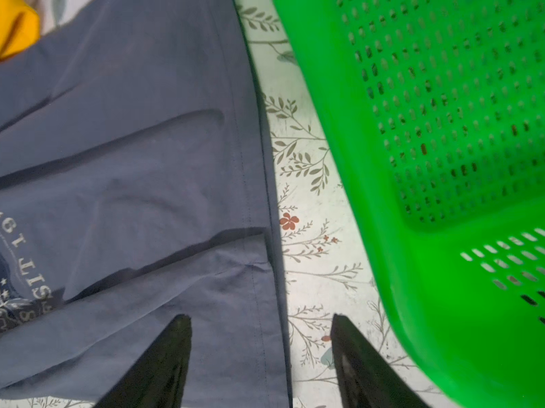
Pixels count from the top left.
<question>If the gripper wants to steer clear of the grey cloth at pixel (108, 218), which way should it move laterally?</question>
<answer>right</answer>
<question>which direction does the green basket at pixel (451, 88) need to be dragged to reach the grey cloth at pixel (108, 218), right or left?</question>
<answer>left</answer>
<question>Up or down in the image: which way must the green basket at pixel (451, 88) move to reach the grey cloth at pixel (108, 218)?</question>
<answer>down</answer>
